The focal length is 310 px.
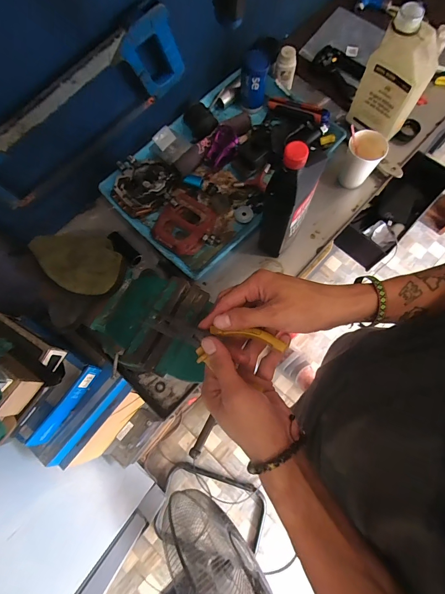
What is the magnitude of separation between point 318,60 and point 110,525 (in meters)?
1.297

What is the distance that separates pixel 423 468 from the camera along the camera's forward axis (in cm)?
22.9

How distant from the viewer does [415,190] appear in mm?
947

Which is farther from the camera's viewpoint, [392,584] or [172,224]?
[172,224]

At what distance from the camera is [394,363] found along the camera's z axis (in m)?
0.329

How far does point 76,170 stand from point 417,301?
0.588 meters

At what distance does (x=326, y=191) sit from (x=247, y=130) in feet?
0.731

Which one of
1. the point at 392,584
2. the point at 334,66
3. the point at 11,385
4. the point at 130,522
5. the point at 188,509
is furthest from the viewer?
the point at 188,509

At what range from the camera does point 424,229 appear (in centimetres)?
161.0

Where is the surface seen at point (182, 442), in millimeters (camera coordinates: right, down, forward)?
(-174, 635, 1362)

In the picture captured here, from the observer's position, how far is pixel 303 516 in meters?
0.277

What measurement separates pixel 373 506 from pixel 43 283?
497mm

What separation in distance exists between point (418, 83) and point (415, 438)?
0.592 metres

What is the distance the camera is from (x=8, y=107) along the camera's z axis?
0.434m

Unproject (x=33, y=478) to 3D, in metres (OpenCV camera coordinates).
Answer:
(-0.473, 0.453, 0.776)

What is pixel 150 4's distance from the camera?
457 mm

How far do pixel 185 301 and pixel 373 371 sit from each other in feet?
0.790

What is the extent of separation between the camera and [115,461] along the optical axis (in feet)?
3.653

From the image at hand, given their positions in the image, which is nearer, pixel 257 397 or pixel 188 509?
pixel 257 397

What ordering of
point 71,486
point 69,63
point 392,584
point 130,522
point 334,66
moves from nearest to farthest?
point 392,584 < point 69,63 < point 334,66 < point 71,486 < point 130,522

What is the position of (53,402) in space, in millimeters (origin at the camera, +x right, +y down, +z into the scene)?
(-398, 247, 732)

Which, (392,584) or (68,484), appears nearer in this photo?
(392,584)

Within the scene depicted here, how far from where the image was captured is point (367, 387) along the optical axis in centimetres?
35.1
